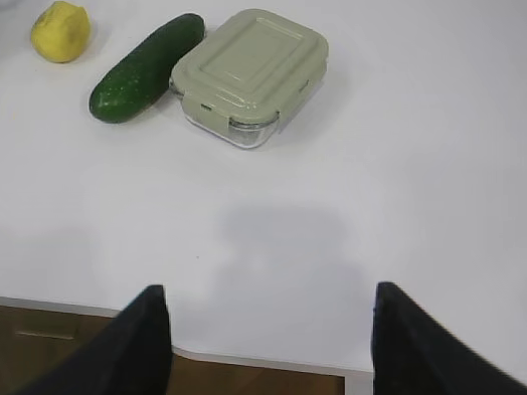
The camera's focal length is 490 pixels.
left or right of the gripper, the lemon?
left
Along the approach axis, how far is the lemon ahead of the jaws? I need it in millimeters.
about 402mm
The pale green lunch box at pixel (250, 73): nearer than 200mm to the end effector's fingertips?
nope
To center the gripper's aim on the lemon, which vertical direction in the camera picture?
up
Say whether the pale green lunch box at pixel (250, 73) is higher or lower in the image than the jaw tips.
higher
